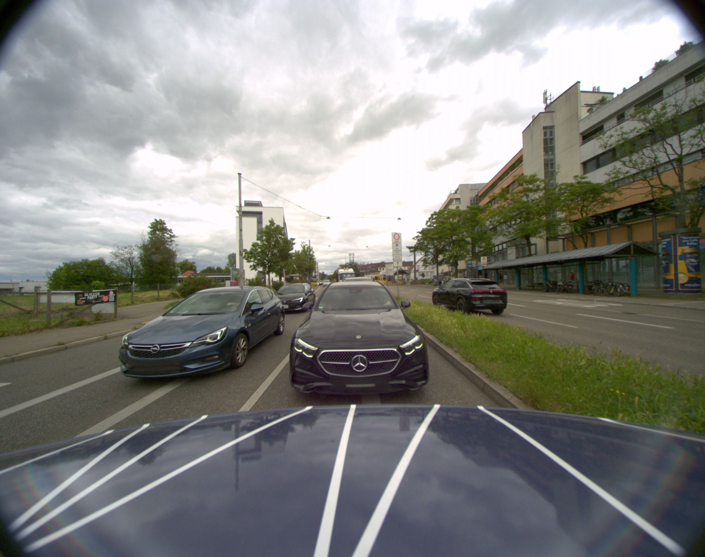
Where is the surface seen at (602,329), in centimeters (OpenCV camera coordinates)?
(812, 158, 810)

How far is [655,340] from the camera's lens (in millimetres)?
6648

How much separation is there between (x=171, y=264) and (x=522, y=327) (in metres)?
59.4

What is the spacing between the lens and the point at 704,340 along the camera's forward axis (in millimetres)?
6675

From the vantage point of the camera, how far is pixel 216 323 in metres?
4.57

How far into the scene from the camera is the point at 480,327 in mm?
6185

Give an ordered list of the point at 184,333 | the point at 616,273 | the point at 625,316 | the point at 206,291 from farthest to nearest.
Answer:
the point at 616,273
the point at 206,291
the point at 625,316
the point at 184,333

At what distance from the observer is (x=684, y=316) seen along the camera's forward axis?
1067 cm

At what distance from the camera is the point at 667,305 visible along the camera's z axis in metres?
13.0

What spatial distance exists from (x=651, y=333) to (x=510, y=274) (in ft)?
112

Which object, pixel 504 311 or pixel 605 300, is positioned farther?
pixel 605 300

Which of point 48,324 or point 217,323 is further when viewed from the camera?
point 48,324

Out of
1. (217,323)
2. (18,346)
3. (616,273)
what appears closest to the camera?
(217,323)

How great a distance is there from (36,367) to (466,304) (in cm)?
1242

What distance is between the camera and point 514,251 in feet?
118

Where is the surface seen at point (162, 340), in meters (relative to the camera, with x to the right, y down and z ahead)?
(-2.93, 0.90, 3.79)

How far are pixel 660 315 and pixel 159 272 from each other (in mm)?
62357

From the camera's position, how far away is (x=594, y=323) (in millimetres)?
9313

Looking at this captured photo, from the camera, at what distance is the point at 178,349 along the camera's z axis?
145 inches

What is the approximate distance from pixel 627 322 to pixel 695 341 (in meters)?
2.96

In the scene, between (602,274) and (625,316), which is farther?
(602,274)

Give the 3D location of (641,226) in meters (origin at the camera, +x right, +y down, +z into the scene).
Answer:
(27.45, -5.26, 23.64)

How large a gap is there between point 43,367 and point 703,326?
64.0ft
